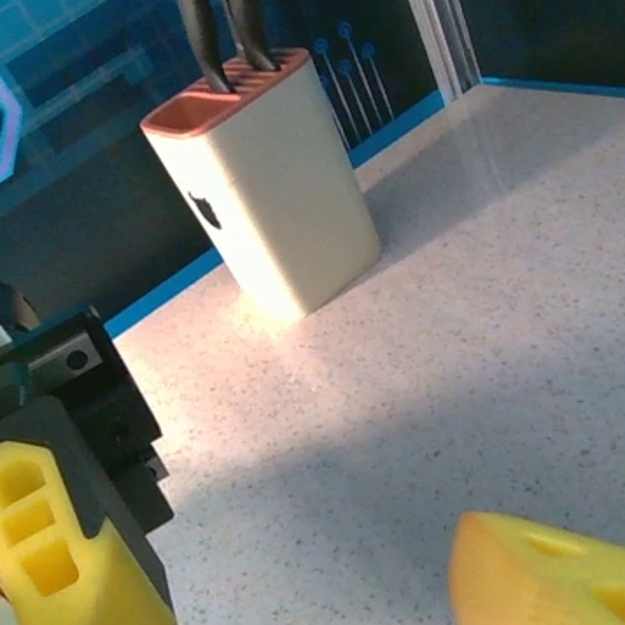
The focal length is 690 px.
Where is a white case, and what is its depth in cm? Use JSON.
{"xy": [254, 156], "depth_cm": 54.9}
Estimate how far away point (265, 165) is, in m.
0.556
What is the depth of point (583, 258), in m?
0.514
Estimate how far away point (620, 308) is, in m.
0.461
